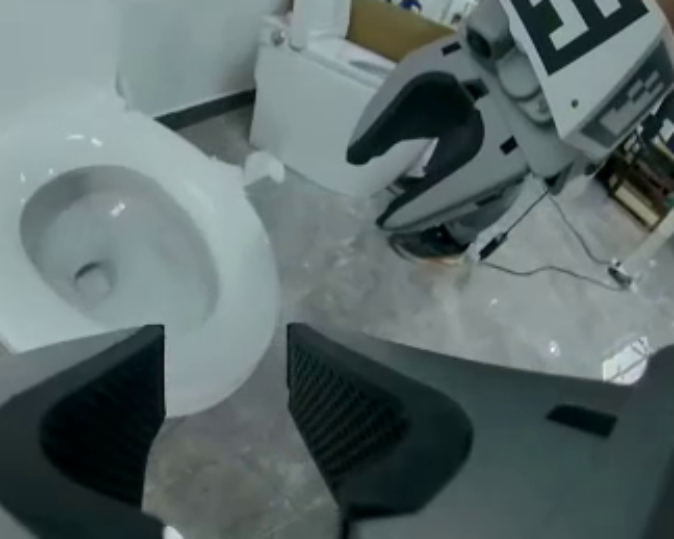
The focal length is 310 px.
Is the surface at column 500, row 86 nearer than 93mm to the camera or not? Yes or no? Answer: no
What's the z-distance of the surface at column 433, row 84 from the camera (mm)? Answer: 189
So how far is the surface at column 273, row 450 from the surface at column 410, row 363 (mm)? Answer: 705
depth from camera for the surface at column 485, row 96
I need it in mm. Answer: 170
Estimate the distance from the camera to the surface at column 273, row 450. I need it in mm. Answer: 673
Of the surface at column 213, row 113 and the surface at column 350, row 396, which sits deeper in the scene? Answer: surface at column 213, row 113
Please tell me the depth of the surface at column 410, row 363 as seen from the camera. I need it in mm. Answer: 88
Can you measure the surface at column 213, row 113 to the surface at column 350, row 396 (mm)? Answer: 1429
